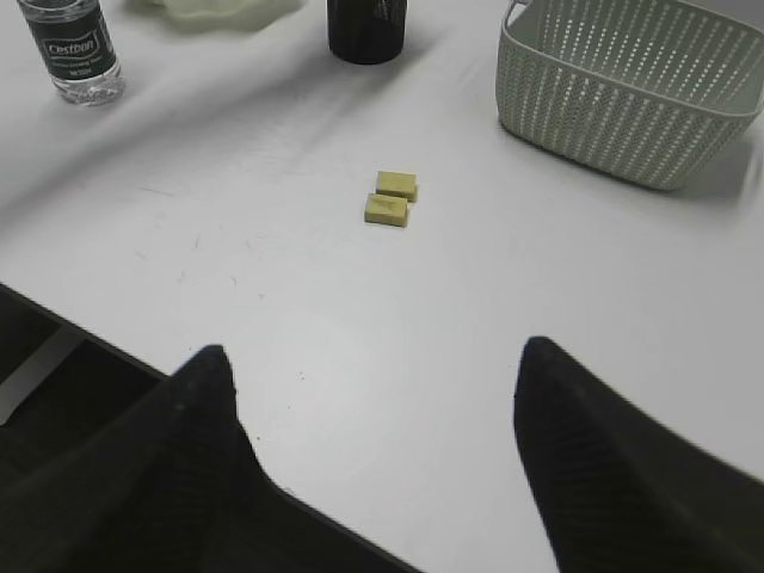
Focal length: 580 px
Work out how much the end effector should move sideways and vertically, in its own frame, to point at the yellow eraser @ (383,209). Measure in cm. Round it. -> right: 1 centimeter, then down: 7 centimeters
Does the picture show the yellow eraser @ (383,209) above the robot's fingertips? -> yes
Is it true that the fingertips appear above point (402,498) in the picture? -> yes
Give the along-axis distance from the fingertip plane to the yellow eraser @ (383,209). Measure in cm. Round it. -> 32 centimeters
